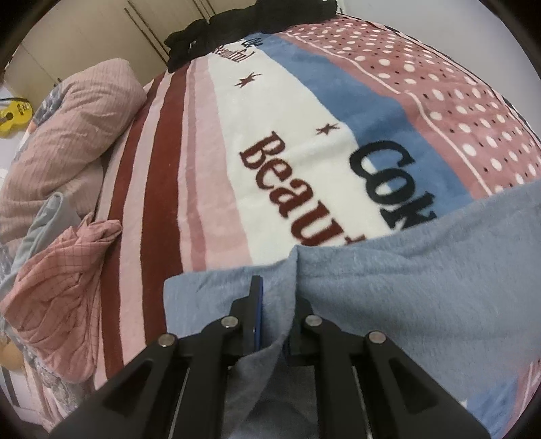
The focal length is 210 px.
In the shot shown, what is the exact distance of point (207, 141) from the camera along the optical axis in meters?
0.27

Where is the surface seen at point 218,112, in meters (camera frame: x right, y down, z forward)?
(-0.083, -0.187, 0.292)

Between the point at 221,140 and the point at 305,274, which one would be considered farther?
the point at 221,140

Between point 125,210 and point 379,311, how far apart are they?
1.216 feet

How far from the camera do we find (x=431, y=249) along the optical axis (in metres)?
0.12

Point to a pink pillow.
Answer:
[68, 128]

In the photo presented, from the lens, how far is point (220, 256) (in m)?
0.19

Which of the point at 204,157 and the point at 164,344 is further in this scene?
the point at 204,157

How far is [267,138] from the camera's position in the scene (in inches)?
8.98

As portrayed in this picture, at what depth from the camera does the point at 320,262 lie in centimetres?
15.3

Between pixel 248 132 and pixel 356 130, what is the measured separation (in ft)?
0.44

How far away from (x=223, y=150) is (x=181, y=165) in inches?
2.79

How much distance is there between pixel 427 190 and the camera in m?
0.14

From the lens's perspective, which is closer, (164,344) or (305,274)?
(164,344)

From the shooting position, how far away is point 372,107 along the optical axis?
0.629 ft

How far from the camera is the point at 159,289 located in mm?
200

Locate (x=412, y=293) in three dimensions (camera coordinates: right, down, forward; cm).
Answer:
(10.2, 4.7, 11.7)

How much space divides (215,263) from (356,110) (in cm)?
23.0
